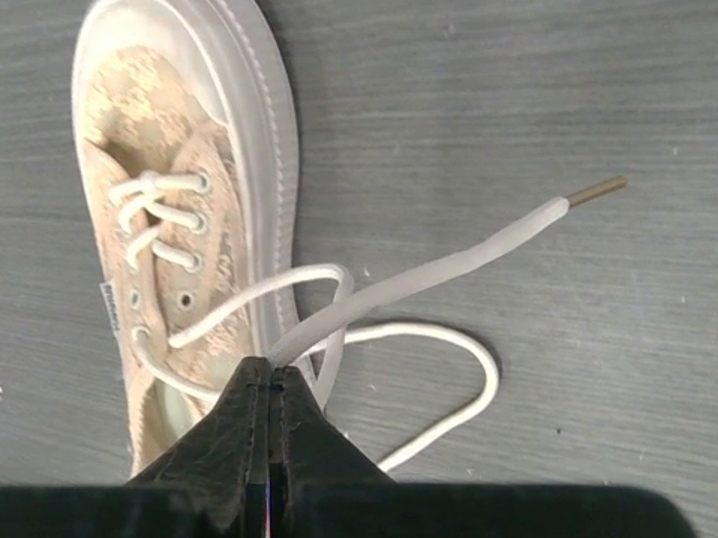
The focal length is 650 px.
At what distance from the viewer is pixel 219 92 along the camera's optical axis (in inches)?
9.61

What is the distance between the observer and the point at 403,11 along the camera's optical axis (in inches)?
10.02

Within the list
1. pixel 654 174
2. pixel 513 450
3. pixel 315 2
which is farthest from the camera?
pixel 513 450

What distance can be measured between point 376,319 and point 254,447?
208mm

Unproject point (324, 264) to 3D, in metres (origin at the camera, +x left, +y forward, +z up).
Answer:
(0.016, 0.295, 0.002)

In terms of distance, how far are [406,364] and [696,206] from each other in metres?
0.13

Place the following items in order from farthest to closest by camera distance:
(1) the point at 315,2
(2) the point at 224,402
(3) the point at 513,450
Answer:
(3) the point at 513,450 > (1) the point at 315,2 > (2) the point at 224,402

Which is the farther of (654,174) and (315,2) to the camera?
(315,2)

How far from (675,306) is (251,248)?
0.16m

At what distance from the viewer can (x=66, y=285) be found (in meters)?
0.37

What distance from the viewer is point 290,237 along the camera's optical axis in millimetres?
294

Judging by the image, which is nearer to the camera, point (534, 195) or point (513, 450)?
point (534, 195)

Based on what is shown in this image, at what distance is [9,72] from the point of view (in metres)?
0.34

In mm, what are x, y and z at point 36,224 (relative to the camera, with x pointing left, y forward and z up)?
(190, 364, 27)

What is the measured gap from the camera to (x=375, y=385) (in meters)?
0.31

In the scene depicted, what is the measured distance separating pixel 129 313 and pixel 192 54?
0.11 metres

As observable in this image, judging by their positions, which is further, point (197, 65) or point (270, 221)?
point (270, 221)

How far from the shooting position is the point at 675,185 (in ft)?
0.78

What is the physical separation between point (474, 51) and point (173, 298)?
0.493 ft

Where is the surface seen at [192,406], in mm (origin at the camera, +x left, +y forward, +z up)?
(69, 260, -57)

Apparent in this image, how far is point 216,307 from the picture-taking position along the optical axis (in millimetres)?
256

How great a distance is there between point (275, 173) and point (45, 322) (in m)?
0.21

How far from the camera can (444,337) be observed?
28.4cm
